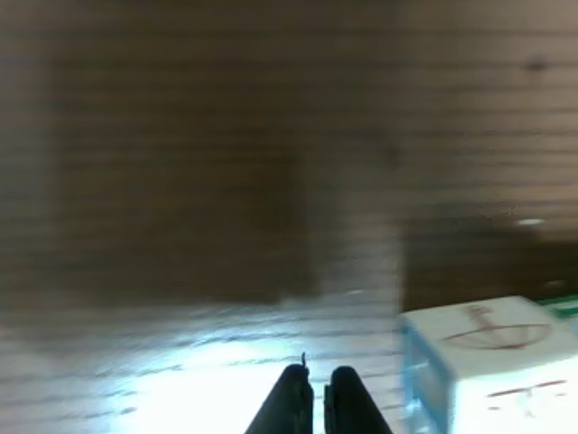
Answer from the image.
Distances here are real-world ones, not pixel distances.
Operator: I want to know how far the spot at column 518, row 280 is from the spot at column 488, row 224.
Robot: 1.7cm.
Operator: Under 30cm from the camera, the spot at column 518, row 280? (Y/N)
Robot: Y.
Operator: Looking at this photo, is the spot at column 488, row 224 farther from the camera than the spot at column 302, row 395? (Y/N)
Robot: Y.
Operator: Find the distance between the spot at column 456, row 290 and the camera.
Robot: 12.0cm.
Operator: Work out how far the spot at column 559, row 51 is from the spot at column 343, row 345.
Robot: 8.2cm.
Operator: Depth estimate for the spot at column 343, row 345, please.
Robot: 11.8cm.
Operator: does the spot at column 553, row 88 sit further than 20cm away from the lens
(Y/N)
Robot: N.
